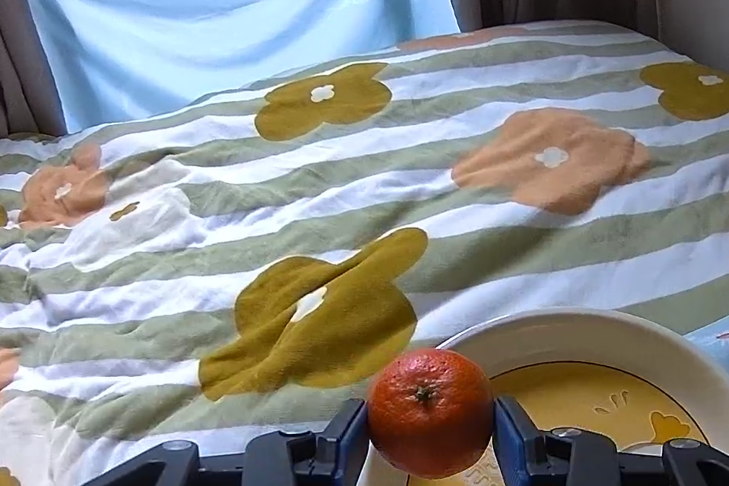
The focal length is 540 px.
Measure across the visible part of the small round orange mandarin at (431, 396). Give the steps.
True span ≈ 3.6 cm
Endpoints: (424, 479), (436, 349)
Apparent span = √((436 - 424)² + (479 - 349)²) = 131 px
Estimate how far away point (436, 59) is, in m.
1.009
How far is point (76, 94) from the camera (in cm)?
121.0
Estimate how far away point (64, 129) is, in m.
1.224
